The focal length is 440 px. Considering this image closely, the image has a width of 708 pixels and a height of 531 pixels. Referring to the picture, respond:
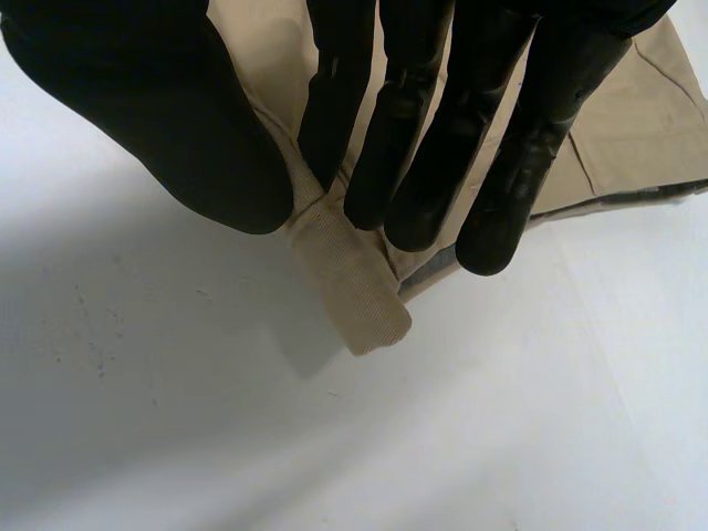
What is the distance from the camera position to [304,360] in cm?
17.2

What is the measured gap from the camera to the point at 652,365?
0.862ft

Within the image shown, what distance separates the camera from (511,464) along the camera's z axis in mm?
203

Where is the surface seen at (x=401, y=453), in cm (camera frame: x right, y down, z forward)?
(2.1, 8.0, 18.1)

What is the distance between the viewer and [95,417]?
140 mm

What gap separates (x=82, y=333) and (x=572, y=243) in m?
0.252

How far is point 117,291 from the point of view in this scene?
151 mm

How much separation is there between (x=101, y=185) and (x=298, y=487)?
132 mm

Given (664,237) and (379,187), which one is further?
(664,237)

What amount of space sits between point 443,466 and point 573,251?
14.9 centimetres

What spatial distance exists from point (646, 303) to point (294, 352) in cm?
23.6

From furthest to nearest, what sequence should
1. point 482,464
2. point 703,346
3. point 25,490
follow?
point 703,346, point 482,464, point 25,490

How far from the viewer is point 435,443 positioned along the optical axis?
189 millimetres

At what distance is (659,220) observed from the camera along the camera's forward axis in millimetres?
304

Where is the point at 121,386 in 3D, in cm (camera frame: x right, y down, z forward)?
(-7.7, 4.2, 14.5)

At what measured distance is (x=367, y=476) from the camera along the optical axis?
0.566 ft

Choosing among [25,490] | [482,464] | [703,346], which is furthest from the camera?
[703,346]

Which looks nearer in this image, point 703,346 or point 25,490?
point 25,490

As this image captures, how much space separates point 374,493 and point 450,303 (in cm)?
9.0

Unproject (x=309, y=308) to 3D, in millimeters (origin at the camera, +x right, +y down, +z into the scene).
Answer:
(-17, 19, 178)

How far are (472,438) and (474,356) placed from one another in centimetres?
3.7

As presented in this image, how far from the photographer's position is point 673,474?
0.248 meters

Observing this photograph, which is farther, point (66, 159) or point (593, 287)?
point (593, 287)
